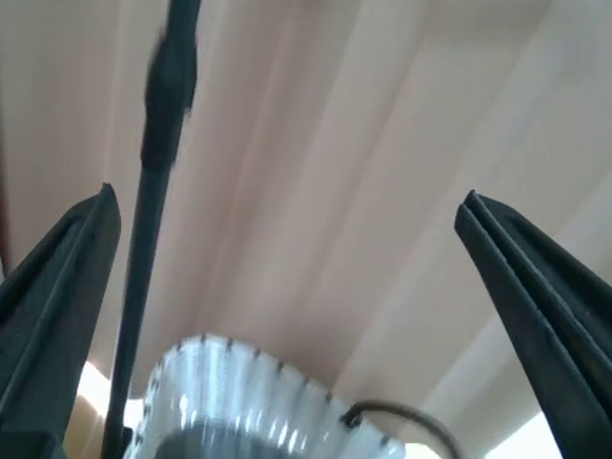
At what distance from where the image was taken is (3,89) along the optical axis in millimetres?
551

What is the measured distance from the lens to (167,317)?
61.9 cm

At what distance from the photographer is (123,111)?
0.582 metres

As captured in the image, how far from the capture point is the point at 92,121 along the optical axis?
1.940 ft

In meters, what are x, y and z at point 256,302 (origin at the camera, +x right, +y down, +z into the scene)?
(-0.067, 0.097, 0.612)

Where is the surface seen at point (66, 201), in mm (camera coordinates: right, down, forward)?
(-358, -42, 660)

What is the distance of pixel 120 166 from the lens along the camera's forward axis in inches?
24.43

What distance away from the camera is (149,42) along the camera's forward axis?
1.747 ft

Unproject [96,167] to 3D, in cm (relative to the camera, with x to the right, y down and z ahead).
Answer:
(-29.3, -8.7, 62.1)

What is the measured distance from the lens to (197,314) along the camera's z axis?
2.011 feet

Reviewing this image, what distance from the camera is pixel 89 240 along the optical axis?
111mm

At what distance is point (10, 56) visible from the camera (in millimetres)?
522
